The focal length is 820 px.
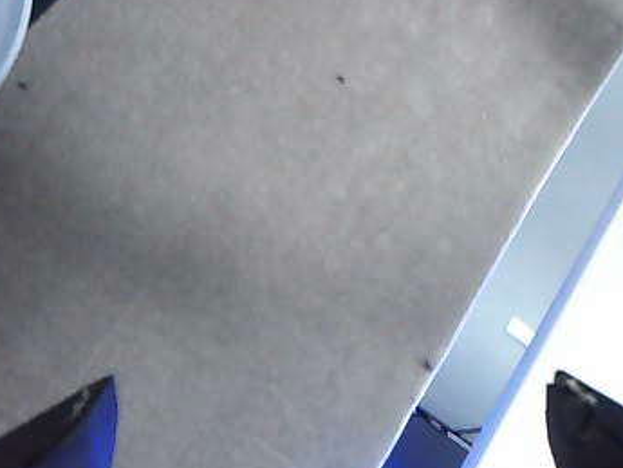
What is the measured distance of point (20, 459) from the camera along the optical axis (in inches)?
3.96

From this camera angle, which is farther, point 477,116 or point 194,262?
point 477,116

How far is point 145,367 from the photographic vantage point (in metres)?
0.398

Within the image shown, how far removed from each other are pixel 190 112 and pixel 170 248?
76 mm

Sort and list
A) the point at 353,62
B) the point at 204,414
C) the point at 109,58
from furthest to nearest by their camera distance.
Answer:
the point at 353,62 > the point at 109,58 > the point at 204,414

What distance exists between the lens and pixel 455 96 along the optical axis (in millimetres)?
475

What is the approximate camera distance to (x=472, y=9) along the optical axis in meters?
0.493

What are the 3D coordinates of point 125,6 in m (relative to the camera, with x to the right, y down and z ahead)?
(-0.101, -0.124, 0.450)

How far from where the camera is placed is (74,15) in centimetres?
44.2

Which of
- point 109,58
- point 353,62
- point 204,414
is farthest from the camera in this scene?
point 353,62

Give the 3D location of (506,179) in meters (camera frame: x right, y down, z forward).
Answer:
(0.112, -0.031, 0.466)

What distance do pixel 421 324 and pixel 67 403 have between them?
328mm

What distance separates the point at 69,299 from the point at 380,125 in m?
0.191

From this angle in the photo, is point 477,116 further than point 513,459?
Yes

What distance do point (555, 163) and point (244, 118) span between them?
18.3 cm

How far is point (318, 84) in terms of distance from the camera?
0.460m

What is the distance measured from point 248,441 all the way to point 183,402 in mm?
37

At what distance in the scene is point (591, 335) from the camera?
448 millimetres

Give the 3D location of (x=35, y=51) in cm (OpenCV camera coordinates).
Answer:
(-14.3, -9.5, 43.2)

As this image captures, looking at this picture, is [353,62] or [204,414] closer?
[204,414]

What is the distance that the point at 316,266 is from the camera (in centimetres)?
43.0

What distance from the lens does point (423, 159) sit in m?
0.460

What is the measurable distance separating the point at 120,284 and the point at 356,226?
0.127m
